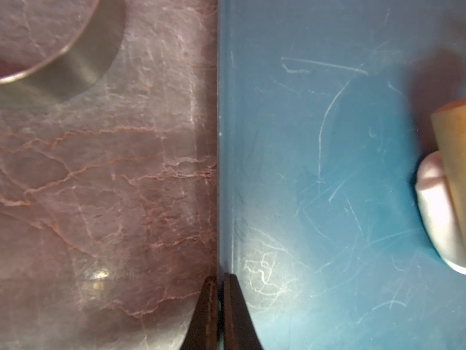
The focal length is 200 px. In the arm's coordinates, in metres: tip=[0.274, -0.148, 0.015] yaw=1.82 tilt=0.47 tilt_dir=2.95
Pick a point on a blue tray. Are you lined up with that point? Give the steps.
Blue tray: at (338, 74)
Going straight down, the gripper lands at: (219, 281)
Gap right in the image: about 0.061 m
Gap up in the image: about 0.098 m
Image right, in the arm's axes = (cos(yaw), sin(yaw)) = (cos(1.82), sin(1.82)) = (-0.247, 0.969)
Image up, in the arm's axes = (-sin(yaw), cos(yaw)) = (-0.969, -0.247)
Move = gap right * image right + gap up * image up = 0.061 * (-0.247, 0.969) + 0.098 * (-0.969, -0.247) = (-0.110, 0.035) m
New position = tip + move = (0.274, -0.148) + (-0.110, 0.035) = (0.164, -0.113) m
Length of the move = sqrt((-0.110)^2 + 0.035^2) = 0.115 m
Lined up (within 0.02 m)? 0.115 >= 0.02, so no
